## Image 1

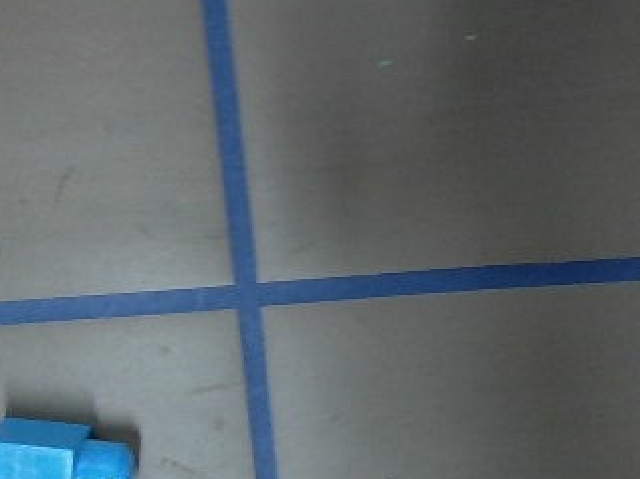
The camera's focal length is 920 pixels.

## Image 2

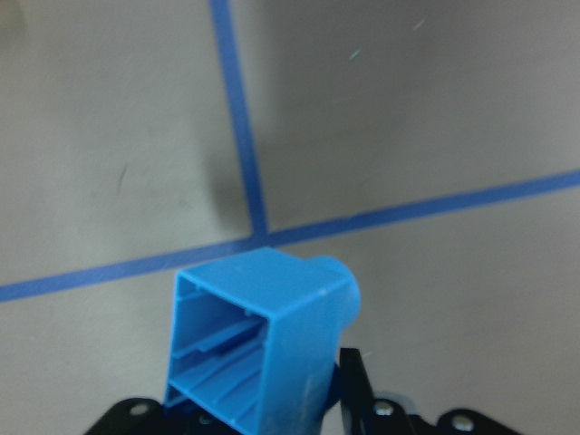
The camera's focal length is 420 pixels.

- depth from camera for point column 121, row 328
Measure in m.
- About 0.250 m from the camera.
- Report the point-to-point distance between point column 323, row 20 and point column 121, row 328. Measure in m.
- I'd say 0.211 m.
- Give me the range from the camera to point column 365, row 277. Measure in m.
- Depth: 0.250 m.
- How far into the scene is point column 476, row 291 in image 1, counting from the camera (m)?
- Close to 0.374 m.
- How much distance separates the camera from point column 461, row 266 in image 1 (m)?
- That's 0.371 m.
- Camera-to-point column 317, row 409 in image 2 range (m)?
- Looks like 0.145 m.
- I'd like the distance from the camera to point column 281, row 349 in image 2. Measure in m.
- Close to 0.121 m.
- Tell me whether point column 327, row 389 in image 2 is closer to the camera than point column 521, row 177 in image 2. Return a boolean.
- true
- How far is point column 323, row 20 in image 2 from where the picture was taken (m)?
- I'd estimate 0.227 m.
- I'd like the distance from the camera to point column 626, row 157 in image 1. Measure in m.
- 0.365 m or so.
